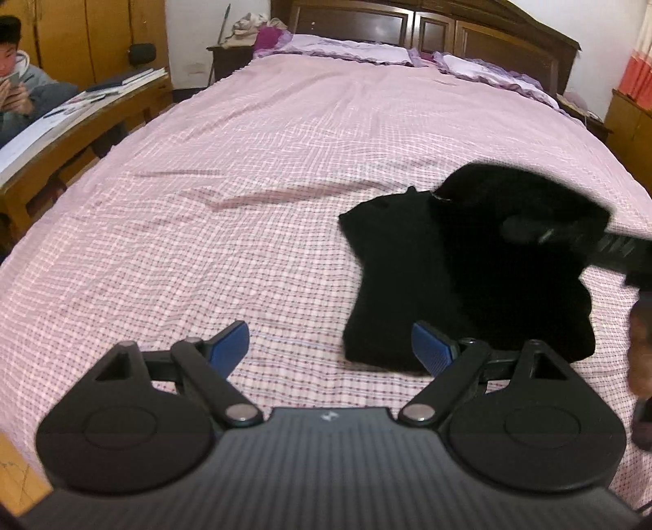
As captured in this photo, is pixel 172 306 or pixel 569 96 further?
pixel 569 96

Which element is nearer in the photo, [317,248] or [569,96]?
[317,248]

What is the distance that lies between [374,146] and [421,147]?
8.7 centimetres

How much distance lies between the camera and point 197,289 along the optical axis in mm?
274

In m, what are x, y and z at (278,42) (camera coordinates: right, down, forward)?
(-0.300, -1.198, 1.421)

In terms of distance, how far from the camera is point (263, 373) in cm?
22.1

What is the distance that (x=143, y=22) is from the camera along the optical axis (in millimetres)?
1429

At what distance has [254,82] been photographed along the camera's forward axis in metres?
0.850

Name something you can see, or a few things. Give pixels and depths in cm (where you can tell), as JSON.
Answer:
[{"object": "small black garment", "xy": [448, 277], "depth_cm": 28.7}, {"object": "dark headboard", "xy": [428, 24], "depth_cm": 144.1}, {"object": "wooden desk", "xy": [76, 123]}, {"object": "pink checked bed", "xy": [244, 183], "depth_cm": 39.6}, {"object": "person", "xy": [23, 103]}]

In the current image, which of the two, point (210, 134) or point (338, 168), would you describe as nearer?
point (338, 168)

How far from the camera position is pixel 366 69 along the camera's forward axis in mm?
1068

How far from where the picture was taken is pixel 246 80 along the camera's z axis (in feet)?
2.903

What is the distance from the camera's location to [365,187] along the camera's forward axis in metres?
0.407

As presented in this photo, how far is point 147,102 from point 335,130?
0.603m

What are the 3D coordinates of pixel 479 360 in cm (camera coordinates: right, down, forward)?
(4.6, 3.3, 8.1)

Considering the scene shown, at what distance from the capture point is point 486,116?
76.9cm

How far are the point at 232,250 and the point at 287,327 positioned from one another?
0.390ft

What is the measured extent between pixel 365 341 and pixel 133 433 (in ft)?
0.663
